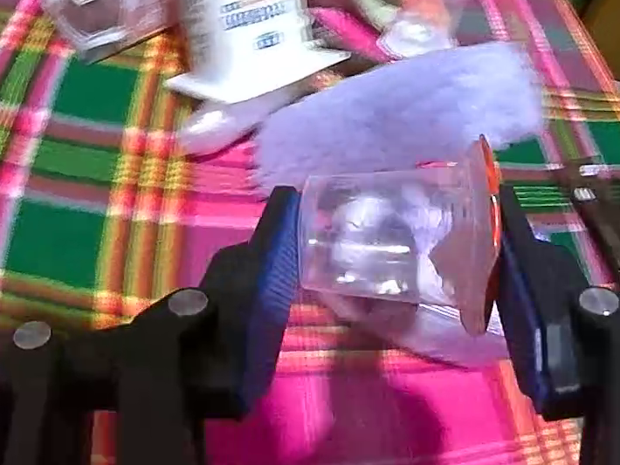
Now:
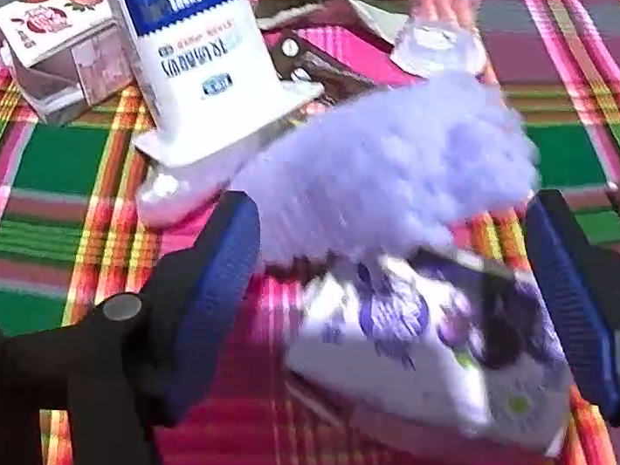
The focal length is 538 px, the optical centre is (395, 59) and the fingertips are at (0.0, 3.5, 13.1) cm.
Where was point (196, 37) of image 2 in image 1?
out of view
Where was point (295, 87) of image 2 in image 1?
[321, 53]
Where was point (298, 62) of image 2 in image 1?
[318, 33]
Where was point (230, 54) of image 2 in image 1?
[280, 17]
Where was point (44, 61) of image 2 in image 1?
[97, 1]
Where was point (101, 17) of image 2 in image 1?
out of view
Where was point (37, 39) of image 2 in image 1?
out of view
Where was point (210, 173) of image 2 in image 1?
[244, 115]
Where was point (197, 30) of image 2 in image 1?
out of view
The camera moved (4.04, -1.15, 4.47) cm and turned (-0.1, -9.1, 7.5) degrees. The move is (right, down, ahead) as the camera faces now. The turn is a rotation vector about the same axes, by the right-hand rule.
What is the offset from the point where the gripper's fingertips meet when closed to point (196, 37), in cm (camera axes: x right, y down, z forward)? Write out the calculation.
Match in image 1: out of view, so can't triangulate
Estimated depth ≈ 16.4 cm
Right of the camera ≈ -6.4 cm
Down from the camera ≈ -0.7 cm
Offset = (right, down, depth) - fingertips = (-6.4, -0.7, 16.4) - (0.0, 3.5, 13.1) = (-6.4, -4.2, 3.3) cm
Is that point where the fingertips would close? no
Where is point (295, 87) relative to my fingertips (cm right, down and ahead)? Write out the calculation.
Match in image 1: (321, 53)
Lens distortion: small
Corrected for the turn = (321, 53) rotated by (0.1, 9.1, -7.5) degrees = (406, 56)
Shift in x = 406 - 295 = 111 px
Pixels from centre = 406 - 395 = 11 px
Depth = (focal length * move right - pixels from centre * move ahead) / shift = (538 * 4.04 - 11 * 4.47) / 111 = (2173.52 - 49.17) / 111 = 2124.35 / 111 = 19.1 cm
Right of the camera = (x - centre x) * depth / focal length = (295 - 395) * 19.1 / 538 = -3.6 cm
Down from the camera = (y - centre y) * depth / focal length = (87 - 59) * 19.1 / 538 = 1.0 cm
Offset = (right, down, depth) - fingertips = (-3.6, 1.0, 19.1) - (0.0, 3.5, 13.1) = (-3.6, -2.5, 6.0) cm
Is that point where the fingertips would close? no
